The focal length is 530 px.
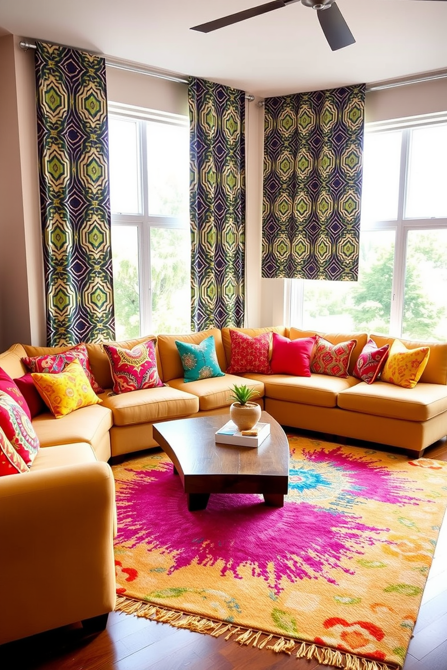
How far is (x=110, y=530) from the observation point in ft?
6.68

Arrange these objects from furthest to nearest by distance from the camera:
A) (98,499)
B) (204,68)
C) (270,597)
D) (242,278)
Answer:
(242,278) → (204,68) → (270,597) → (98,499)

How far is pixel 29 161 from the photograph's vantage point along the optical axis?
3.96 meters

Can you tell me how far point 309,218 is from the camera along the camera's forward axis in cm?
527

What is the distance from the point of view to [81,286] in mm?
4254

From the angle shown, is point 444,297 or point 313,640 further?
point 444,297

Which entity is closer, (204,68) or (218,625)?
(218,625)

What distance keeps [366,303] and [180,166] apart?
221cm

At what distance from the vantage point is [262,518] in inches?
118

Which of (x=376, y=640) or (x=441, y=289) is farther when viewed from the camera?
(x=441, y=289)

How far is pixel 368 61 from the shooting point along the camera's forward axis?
4184 millimetres

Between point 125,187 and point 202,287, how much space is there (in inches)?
44.5

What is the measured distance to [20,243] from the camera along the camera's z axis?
4016 mm

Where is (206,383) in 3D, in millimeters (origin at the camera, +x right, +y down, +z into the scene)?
(-143, 400, 4410)

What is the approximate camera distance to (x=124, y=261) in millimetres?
4734

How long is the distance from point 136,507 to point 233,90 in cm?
388

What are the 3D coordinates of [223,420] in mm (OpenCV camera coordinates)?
(2, 578, 3611)

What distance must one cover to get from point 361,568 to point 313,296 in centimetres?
337

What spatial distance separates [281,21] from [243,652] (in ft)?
11.5

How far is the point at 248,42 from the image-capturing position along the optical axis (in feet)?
12.5

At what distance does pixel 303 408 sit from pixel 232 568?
2014mm

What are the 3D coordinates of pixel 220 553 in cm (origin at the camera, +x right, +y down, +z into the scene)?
(-1, 109, 267)

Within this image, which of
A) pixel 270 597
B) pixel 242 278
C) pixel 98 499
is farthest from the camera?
pixel 242 278
